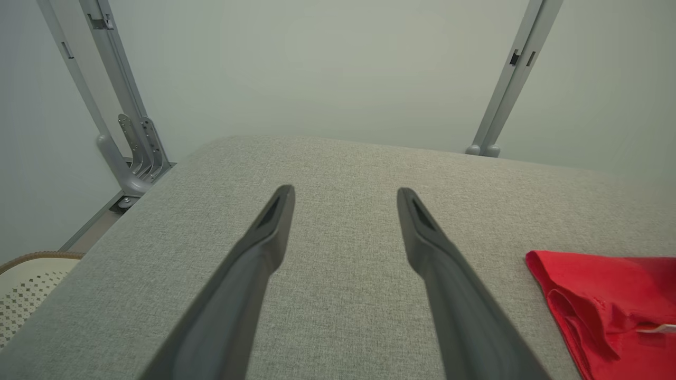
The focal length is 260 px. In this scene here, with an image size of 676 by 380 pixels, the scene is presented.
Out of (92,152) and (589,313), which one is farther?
(92,152)

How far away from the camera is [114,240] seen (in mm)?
267

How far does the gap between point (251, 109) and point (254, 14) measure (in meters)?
0.224

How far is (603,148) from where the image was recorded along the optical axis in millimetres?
671

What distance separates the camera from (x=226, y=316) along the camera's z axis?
0.062m

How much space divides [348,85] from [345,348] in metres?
0.571

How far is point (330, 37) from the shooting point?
1.869 ft

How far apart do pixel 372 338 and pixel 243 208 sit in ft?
0.626

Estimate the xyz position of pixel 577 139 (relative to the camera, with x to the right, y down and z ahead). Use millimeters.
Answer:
(651, -120, 668)

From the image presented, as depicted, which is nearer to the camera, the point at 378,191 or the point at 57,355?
the point at 57,355

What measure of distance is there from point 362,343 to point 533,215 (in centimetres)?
26.1

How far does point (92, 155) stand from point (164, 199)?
46.8cm

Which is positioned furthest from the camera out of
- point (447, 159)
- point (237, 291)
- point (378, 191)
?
point (447, 159)

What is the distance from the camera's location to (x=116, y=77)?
2.107 feet

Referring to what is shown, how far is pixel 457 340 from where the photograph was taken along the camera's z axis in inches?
2.43

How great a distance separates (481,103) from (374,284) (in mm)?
602

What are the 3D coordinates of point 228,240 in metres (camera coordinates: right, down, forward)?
(-0.108, 0.058, 0.261)

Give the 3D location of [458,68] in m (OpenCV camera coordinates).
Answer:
(0.284, -0.267, 0.591)

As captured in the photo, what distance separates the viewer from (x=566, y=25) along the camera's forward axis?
1.711 ft

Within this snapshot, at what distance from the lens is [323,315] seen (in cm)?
20.8

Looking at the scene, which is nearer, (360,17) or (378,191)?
(378,191)

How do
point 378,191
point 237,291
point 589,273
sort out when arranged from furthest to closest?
1. point 378,191
2. point 589,273
3. point 237,291

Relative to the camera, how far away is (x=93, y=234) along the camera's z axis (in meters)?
0.625
